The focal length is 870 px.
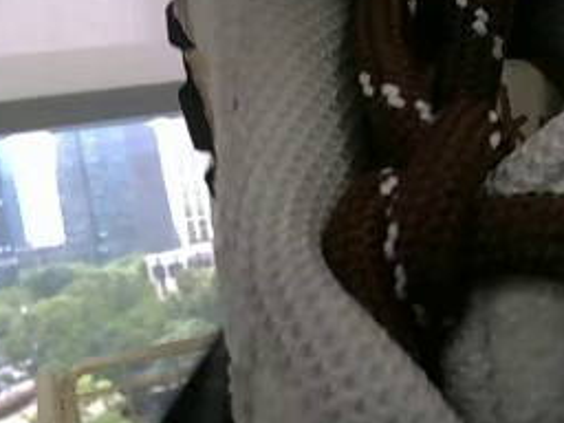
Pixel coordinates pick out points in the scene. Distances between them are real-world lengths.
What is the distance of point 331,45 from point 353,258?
0.018 m

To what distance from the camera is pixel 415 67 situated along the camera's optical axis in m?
0.063

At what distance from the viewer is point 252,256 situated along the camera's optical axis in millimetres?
60

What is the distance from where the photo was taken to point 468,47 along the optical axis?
0.206 ft

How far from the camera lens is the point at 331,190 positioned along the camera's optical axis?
2.42 inches

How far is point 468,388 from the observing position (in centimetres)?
5.7

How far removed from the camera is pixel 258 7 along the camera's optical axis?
0.070 m

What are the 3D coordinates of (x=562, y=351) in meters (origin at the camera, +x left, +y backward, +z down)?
(-0.018, -0.055, 0.009)

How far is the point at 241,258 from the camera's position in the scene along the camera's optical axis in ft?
0.201

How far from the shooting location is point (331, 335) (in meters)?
0.056

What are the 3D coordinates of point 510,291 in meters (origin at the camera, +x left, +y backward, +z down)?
(-0.015, -0.056, 0.005)
